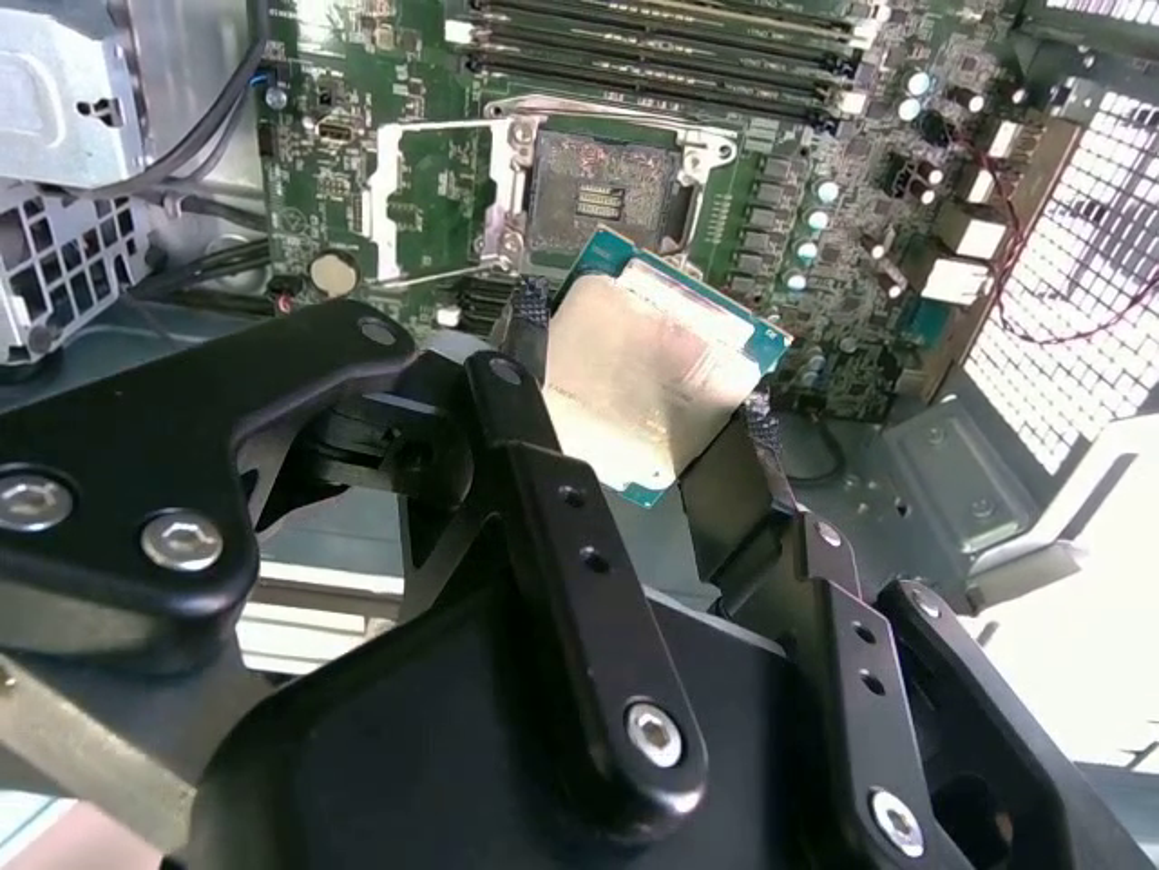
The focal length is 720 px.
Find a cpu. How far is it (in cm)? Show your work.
Location: (674, 388)
Edges: (551, 320), (724, 427)
Size in pixels = √((724 − 551)² + (427 − 320)²) = 203 px
Real size ≈ 4.2 cm
Distance from the camera = focal length × real size / size in pixels = 720 × 4.2 / 203 = 14.9 cm
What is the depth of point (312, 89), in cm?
28.3
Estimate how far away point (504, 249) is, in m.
0.312
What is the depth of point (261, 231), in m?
0.330
